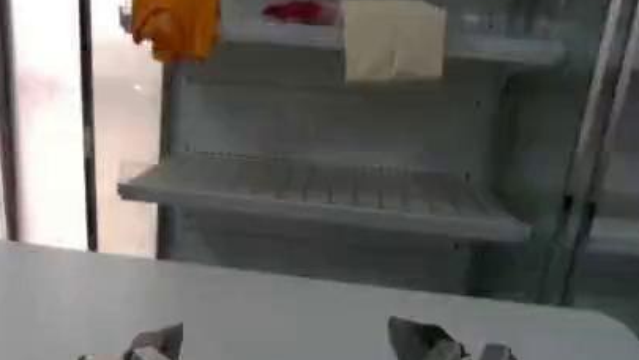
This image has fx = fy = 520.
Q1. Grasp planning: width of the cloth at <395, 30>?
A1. about 19.3 centimeters

